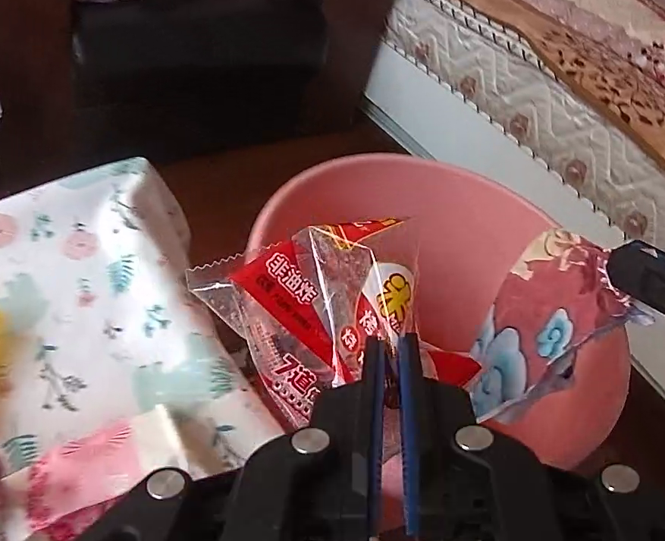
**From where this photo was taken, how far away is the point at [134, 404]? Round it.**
The camera is 0.20 meters from the point at [134, 404].

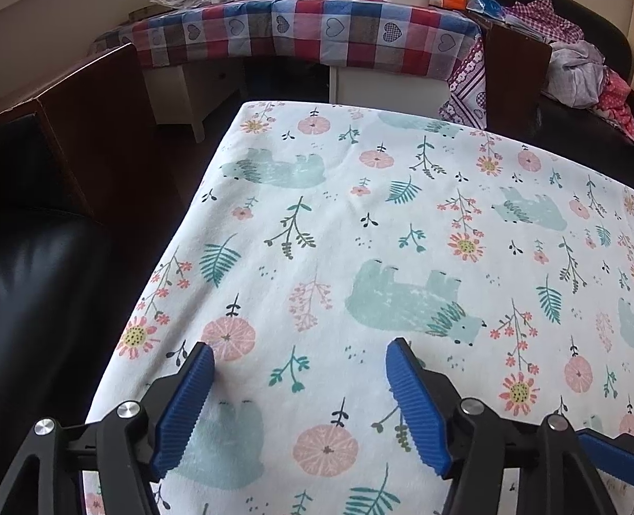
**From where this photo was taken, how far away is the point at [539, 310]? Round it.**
The camera is 0.14 meters from the point at [539, 310].

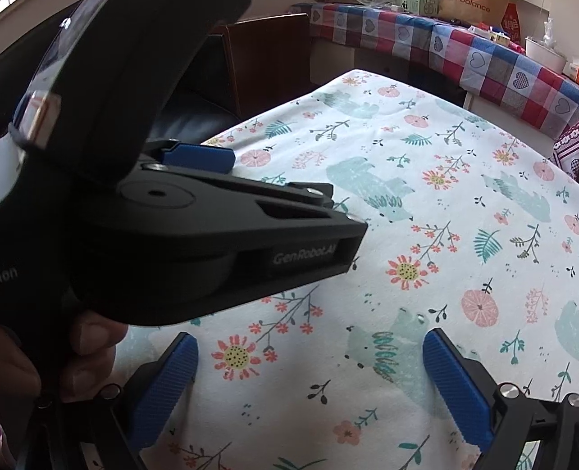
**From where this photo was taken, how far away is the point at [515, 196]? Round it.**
The camera is 0.16 meters from the point at [515, 196].

